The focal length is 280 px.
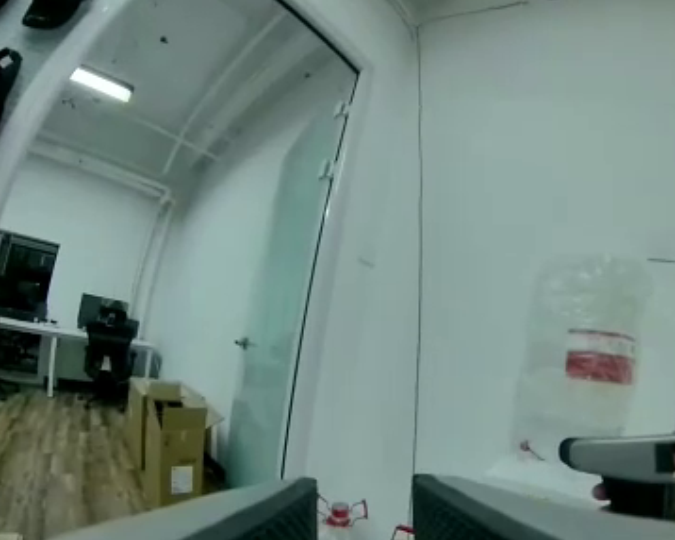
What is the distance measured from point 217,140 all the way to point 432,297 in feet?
10.49

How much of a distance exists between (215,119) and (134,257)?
196.3 centimetres

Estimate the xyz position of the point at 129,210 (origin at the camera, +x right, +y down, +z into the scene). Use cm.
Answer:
(-270.5, -88.5, 344.6)

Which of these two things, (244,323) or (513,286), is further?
(244,323)

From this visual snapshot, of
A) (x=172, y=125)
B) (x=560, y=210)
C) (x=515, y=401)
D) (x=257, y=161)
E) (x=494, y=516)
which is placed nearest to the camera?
(x=494, y=516)

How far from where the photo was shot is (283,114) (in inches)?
98.99

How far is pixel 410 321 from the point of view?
0.97 m

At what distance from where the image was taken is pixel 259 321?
157.4cm

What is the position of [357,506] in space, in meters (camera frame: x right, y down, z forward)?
(0.050, 0.813, 0.767)

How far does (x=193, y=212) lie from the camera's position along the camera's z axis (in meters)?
3.38

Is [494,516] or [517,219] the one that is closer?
[494,516]

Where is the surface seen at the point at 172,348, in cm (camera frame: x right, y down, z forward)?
(-169.9, 72.0, 266.2)

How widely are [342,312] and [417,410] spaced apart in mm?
438

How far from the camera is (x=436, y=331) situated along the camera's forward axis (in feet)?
2.92

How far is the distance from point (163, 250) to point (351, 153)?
3.50 m

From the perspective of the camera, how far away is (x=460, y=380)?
771 millimetres

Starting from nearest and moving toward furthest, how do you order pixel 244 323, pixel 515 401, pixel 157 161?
1. pixel 515 401
2. pixel 244 323
3. pixel 157 161

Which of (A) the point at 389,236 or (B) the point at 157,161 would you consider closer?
(A) the point at 389,236

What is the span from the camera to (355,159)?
1.16 metres

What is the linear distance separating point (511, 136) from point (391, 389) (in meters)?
1.04

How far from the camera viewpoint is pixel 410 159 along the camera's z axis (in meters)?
1.25

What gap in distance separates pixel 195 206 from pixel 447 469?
366.6 centimetres

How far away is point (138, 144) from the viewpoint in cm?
302.5
